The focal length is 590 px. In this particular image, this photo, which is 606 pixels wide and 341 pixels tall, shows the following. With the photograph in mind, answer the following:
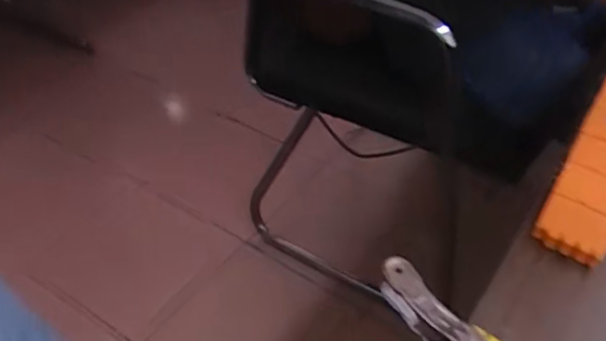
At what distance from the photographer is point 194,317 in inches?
52.03

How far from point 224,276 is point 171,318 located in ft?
0.467

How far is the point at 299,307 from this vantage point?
1244 mm

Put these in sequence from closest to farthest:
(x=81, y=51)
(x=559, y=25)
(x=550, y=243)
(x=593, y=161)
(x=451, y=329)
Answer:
(x=451, y=329) → (x=550, y=243) → (x=593, y=161) → (x=559, y=25) → (x=81, y=51)

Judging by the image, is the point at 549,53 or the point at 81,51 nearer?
the point at 549,53

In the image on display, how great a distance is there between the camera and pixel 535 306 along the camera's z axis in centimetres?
39.4

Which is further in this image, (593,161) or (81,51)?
(81,51)

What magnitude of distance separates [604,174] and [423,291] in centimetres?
18.7

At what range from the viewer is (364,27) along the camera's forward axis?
2.811 feet

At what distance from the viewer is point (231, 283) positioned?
1.328 metres

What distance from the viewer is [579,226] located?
1.401 ft

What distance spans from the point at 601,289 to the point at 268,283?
3.082ft

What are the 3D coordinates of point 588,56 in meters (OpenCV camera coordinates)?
(0.408, -0.162, 0.824)

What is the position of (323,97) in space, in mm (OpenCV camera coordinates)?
(34, -123, 998)

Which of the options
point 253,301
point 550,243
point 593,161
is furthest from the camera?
point 253,301

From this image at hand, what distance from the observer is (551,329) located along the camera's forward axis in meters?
0.379

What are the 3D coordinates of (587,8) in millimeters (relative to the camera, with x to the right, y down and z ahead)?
(361, -204, 731)

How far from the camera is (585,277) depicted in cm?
41.3

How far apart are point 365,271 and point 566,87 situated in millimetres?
584

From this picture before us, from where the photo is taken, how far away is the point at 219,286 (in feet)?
4.365

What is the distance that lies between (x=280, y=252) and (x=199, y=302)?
0.208m

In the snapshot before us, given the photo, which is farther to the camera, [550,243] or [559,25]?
[559,25]

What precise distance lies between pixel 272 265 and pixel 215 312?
0.161m
